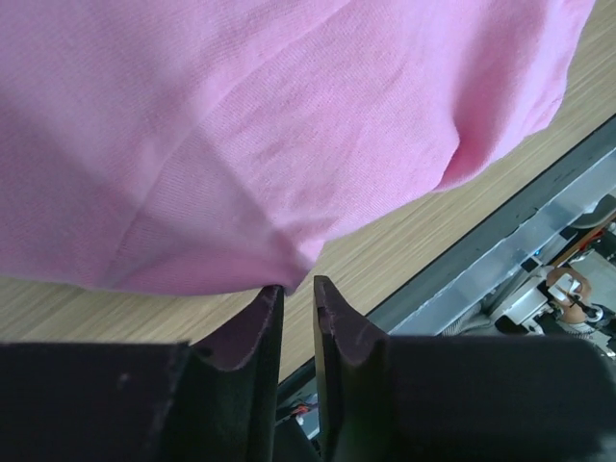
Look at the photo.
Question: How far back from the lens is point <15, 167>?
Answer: 69 millimeters

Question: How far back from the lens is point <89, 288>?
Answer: 98 millimeters

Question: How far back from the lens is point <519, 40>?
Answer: 125 millimeters

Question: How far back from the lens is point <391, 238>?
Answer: 224 millimeters

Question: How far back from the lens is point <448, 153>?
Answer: 148 millimeters

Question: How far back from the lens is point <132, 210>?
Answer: 89 millimeters

